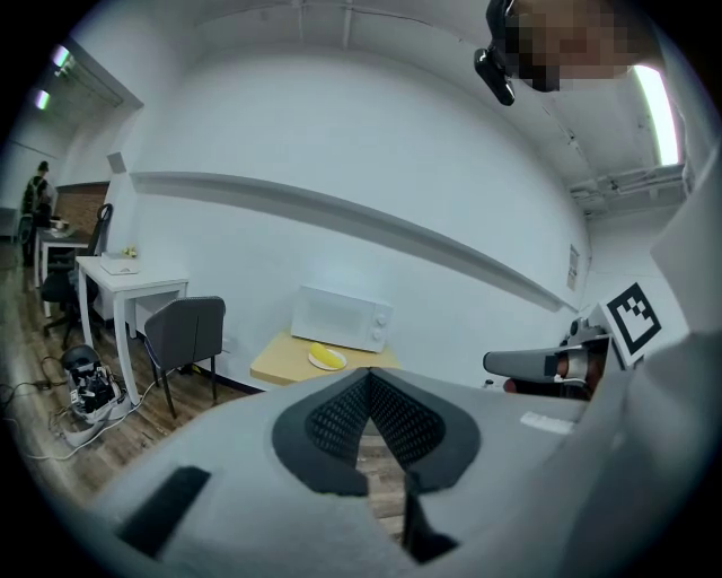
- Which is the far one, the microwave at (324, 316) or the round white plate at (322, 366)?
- I think the microwave.
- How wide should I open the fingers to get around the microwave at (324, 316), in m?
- My estimate is 0.238 m.
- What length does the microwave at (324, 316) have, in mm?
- My estimate is 454 mm.
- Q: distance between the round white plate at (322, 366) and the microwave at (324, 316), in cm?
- Looks like 23.6 cm.
